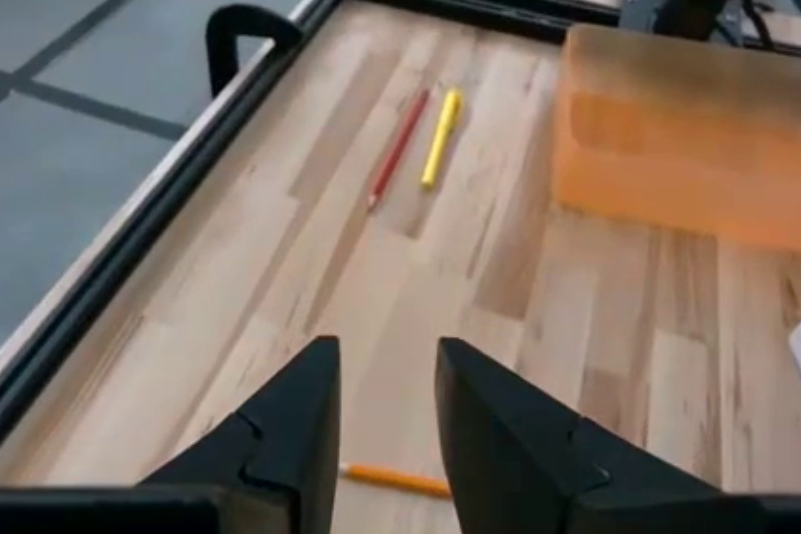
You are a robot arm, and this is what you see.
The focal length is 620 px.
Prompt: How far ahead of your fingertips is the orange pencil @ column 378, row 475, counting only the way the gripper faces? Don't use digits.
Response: twenty centimetres

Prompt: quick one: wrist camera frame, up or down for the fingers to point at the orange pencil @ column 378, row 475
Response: down

